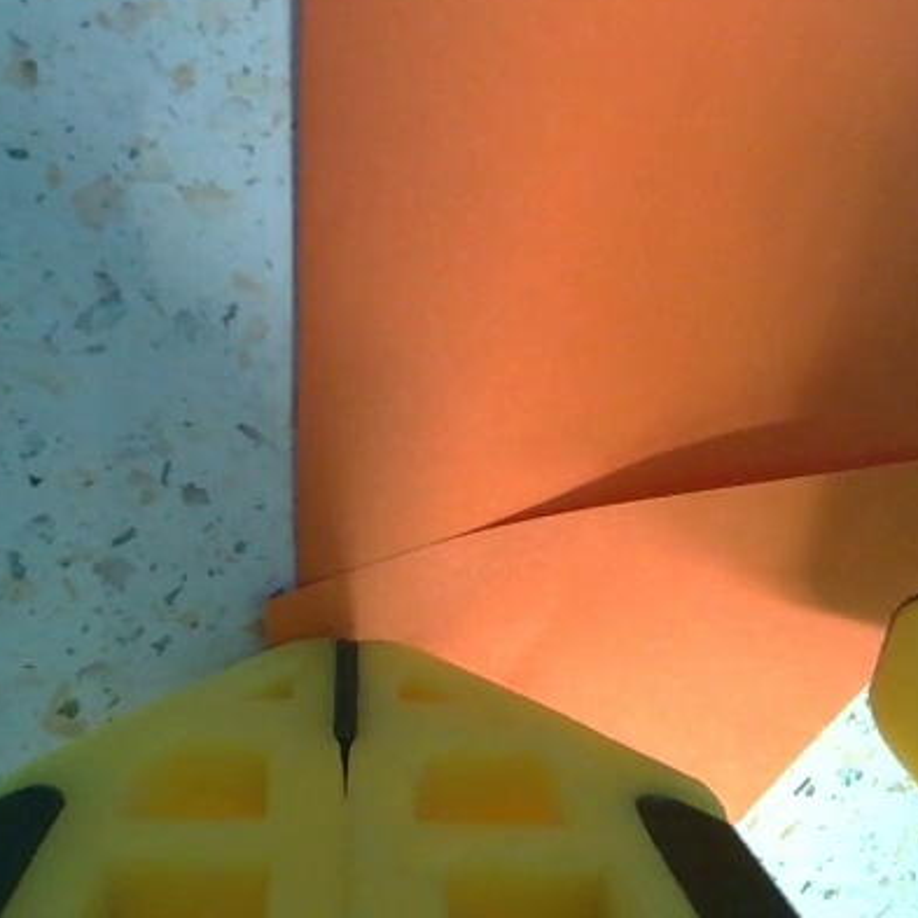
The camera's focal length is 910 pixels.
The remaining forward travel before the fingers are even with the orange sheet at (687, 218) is 2.6 cm.
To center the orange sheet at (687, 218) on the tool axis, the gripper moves 3.6 cm right and 4.2 cm up.
